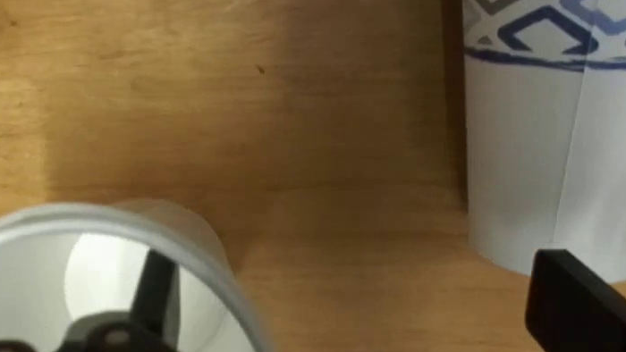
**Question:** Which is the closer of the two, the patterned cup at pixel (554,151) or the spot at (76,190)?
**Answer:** patterned cup at pixel (554,151)

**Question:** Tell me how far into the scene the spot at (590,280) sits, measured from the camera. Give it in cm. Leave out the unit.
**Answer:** 14.6

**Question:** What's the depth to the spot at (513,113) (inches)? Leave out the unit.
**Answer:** 7.7

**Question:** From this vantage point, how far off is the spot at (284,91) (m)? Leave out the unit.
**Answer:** 0.238

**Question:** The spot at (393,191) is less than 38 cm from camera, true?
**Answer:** Yep

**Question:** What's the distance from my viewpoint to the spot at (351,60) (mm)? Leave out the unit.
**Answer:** 238

